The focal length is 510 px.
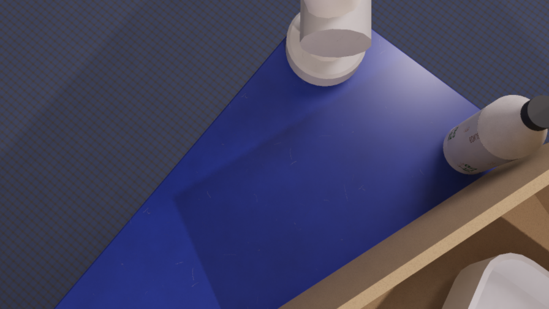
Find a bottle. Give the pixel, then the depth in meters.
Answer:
(498,134), 0.492 meters

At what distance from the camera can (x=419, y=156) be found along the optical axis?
0.620 m

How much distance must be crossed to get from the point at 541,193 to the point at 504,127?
16.2cm

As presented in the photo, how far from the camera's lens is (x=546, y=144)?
0.541 metres

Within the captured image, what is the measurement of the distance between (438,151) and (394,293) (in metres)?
0.179

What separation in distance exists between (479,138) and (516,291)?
0.186 m

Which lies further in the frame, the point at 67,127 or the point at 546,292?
the point at 67,127

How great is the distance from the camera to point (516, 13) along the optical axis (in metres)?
1.522

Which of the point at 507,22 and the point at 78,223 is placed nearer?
the point at 78,223

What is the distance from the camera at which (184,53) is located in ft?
4.866

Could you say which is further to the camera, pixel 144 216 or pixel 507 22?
pixel 507 22

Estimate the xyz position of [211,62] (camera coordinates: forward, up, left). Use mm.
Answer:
(1480, 268, 183)

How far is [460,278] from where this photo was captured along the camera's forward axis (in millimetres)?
549

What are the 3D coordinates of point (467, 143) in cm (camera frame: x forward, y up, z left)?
(54.8, 1.2, -20.8)

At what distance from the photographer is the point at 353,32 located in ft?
1.622

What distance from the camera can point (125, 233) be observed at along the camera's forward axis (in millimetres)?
598

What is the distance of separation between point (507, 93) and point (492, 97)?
4.5cm

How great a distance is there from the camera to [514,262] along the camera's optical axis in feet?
1.748
